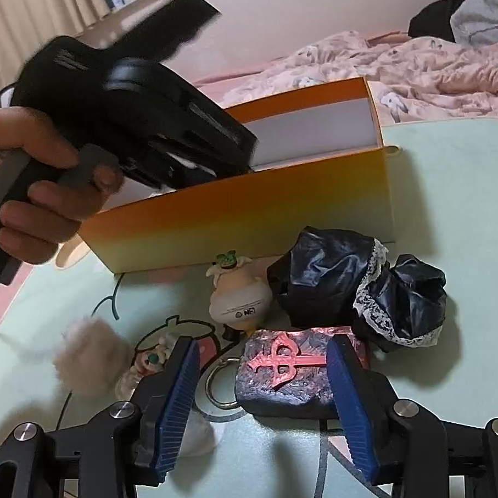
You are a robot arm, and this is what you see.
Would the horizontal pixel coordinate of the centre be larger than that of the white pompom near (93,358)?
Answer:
yes
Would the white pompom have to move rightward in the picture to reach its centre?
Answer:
yes
